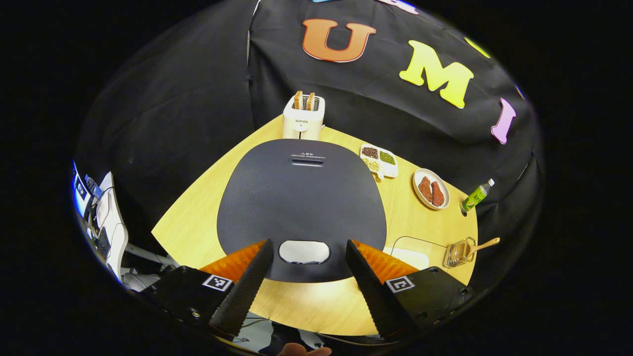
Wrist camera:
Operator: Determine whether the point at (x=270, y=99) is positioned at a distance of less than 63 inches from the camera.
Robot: Yes
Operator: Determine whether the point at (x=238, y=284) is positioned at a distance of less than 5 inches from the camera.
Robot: Yes
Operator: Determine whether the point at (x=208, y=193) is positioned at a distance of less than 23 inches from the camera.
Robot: Yes
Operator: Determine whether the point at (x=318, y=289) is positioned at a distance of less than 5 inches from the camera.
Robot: No
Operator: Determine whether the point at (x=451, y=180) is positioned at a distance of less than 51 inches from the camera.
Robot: Yes
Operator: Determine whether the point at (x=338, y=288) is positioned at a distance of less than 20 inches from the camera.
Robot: Yes
